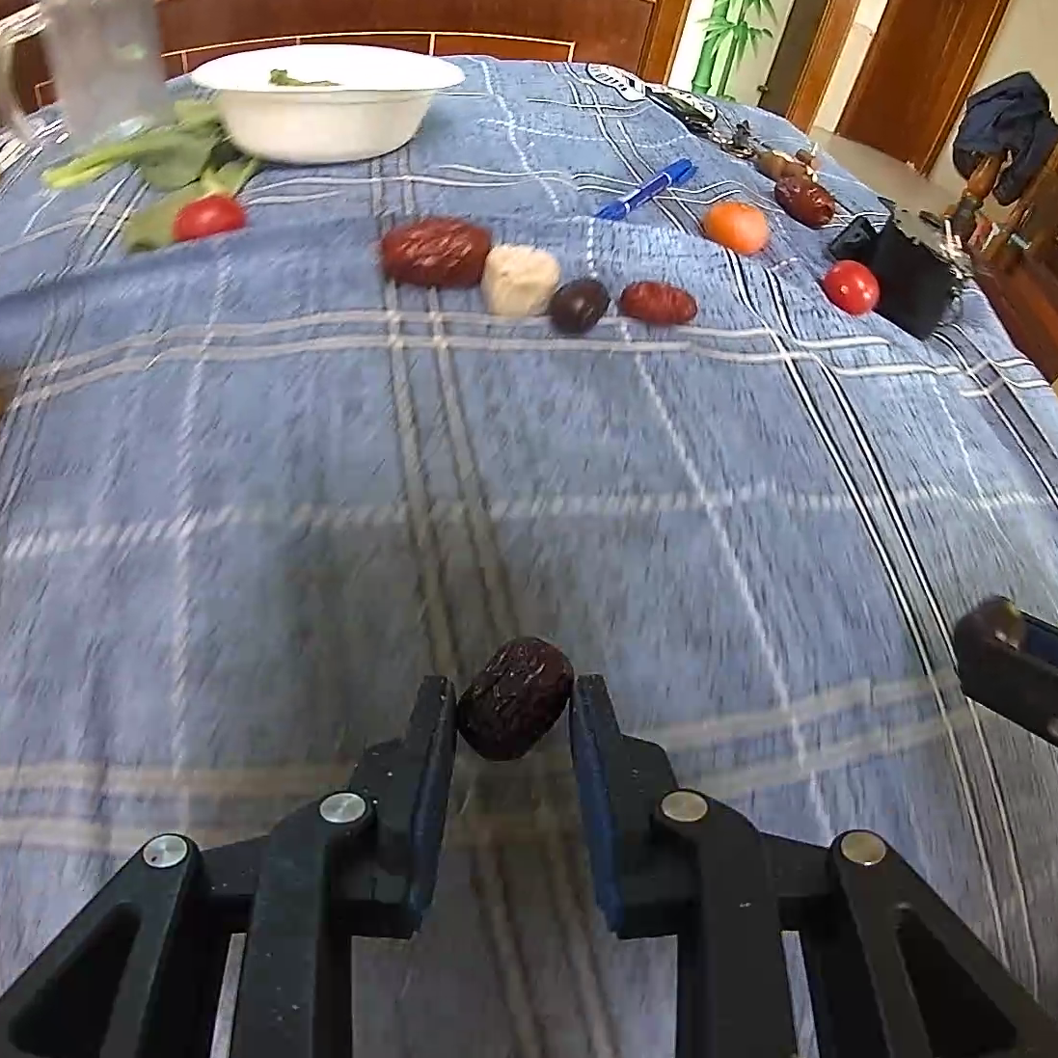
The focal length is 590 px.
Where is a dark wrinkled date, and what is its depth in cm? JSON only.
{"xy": [518, 695], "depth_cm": 11.5}
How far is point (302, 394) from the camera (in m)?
0.18
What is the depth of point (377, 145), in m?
0.26
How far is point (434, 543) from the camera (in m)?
0.16
